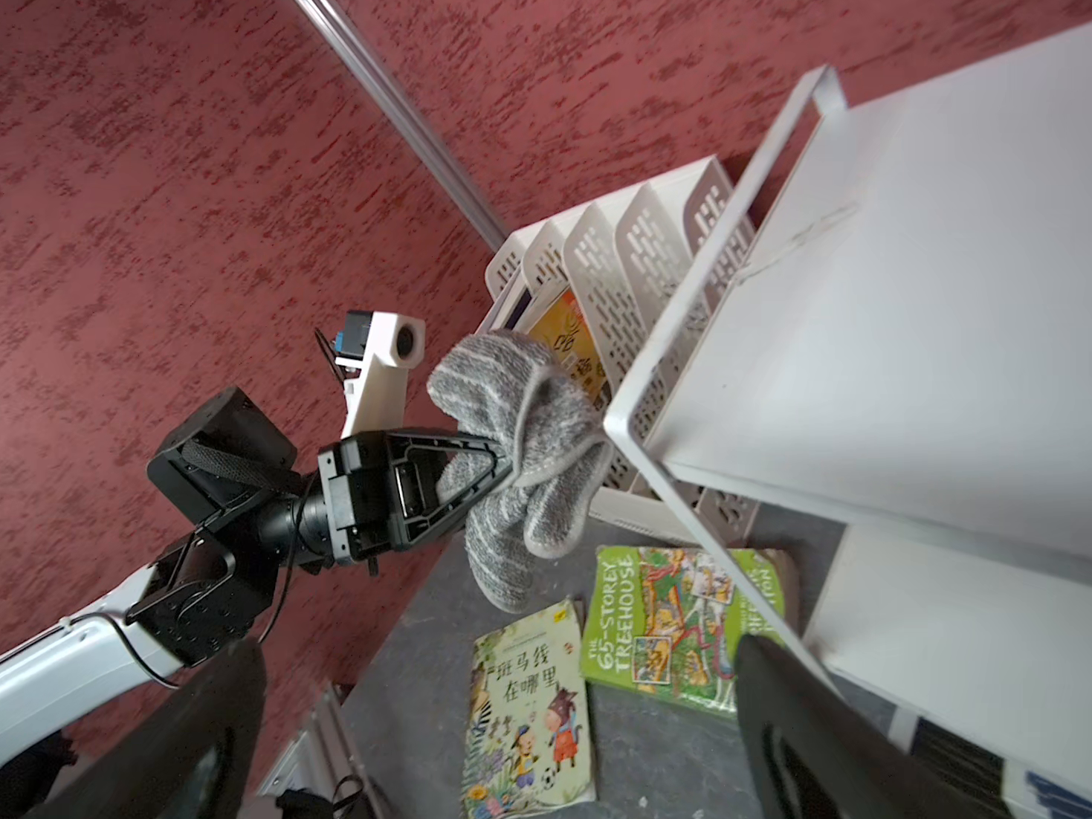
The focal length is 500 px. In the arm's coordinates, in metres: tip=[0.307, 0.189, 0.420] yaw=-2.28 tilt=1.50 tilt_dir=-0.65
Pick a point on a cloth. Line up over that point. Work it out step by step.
Cloth: at (521, 441)
Where the gripper would land: (663, 797)
Offset right in the image ≈ -0.033 m
Offset up in the image ≈ 0.155 m
Image right, in the arm's axes = (cos(yaw), sin(yaw)) = (cos(-2.28), sin(-2.28)) = (-0.651, -0.759)
Image up, in the arm's axes = (-sin(yaw), cos(yaw)) = (0.759, -0.651)
Move = offset right × image right + offset up × image up = -0.033 × (-0.651, -0.759) + 0.155 × (0.759, -0.651) = (0.139, -0.076) m
Target = tip + move = (0.307, 0.189) + (0.139, -0.076) = (0.446, 0.113) m
Length of the move = √(0.139² + (-0.076)²) = 0.158 m
Lined up to begin with (within 0.02 m)? 0.158 ≥ 0.02, so no
